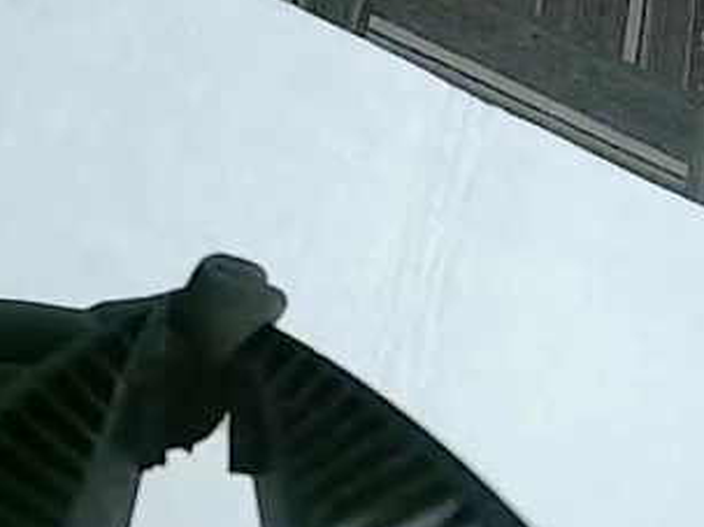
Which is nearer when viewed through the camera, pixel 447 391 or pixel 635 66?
pixel 447 391

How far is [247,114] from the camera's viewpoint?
324 millimetres

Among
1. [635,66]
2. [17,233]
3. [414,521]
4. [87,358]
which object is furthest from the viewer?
[635,66]

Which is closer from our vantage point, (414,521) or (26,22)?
(414,521)

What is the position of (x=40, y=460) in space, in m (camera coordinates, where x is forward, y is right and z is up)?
(0.105, -0.031, -0.020)

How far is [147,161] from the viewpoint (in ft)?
1.000

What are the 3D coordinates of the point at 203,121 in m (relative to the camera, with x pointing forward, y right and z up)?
(0.316, -0.045, 0.043)

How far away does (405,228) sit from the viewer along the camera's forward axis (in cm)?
33.3

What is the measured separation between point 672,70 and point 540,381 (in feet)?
3.773

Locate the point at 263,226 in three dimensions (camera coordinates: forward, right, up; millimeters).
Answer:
(314, -26, 11)

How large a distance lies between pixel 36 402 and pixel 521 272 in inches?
9.78

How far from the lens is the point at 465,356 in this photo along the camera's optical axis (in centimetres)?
32.7

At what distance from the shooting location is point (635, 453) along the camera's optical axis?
1.117ft

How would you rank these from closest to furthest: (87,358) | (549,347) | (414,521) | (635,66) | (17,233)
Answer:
1. (414,521)
2. (87,358)
3. (17,233)
4. (549,347)
5. (635,66)

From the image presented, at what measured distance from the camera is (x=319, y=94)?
337 millimetres

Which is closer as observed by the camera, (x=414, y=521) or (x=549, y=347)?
(x=414, y=521)

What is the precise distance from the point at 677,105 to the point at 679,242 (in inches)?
41.67

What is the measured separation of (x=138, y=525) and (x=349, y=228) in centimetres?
10.9

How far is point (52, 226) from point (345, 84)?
0.360 feet

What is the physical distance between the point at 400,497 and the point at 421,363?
0.716 feet

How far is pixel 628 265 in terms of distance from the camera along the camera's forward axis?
0.364 metres

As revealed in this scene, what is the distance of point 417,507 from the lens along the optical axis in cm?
10.2

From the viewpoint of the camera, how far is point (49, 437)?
108 mm
